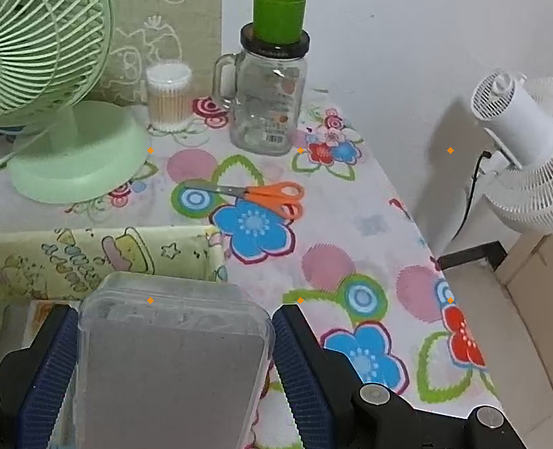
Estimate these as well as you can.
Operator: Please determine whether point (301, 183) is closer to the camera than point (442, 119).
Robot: Yes
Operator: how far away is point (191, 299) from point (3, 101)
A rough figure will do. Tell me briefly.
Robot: I get 251 mm.
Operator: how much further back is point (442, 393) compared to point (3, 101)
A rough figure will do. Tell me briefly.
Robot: 68 mm, approximately.
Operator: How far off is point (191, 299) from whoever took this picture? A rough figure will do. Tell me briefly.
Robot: Its depth is about 124 mm.
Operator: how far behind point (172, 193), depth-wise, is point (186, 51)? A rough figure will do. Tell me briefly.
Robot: That's about 75 mm.
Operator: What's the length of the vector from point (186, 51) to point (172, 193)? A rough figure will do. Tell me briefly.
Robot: About 209 mm, straight-line.
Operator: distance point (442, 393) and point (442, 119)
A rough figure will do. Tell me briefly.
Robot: 591 mm or so.
